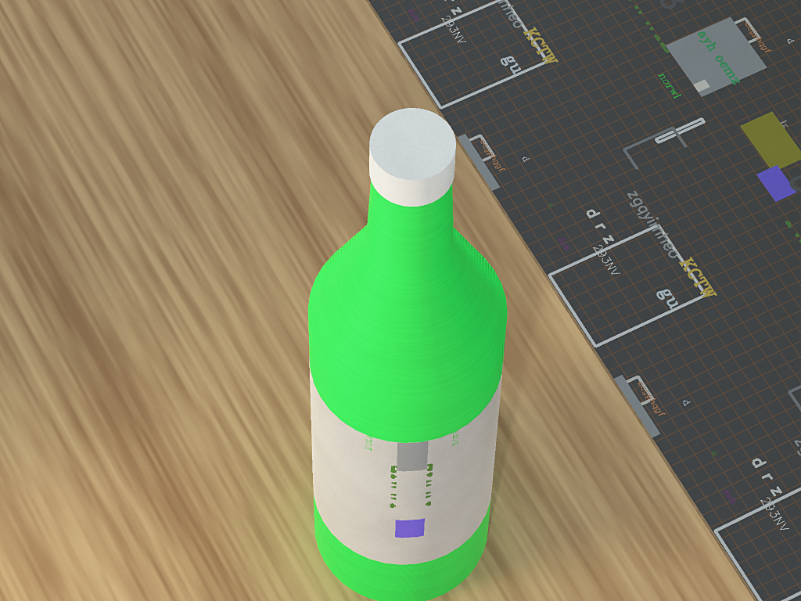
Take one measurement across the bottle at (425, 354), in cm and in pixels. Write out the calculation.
Real size ≈ 7.4 cm
Edge pixels: (309, 354), (503, 354)
Apparent size = 503 - 309 = 194 px
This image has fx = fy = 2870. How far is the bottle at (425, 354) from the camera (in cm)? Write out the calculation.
Distance = focal length × real size / apparent size = 2870 × 7.4 / 194 = 109.5 cm
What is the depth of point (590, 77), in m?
2.32
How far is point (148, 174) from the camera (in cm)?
134.2
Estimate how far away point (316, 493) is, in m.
1.20
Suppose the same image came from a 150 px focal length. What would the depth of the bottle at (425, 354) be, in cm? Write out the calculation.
Distance = focal length × real size / apparent size = 150 × 7.4 / 194 = 5.7 cm
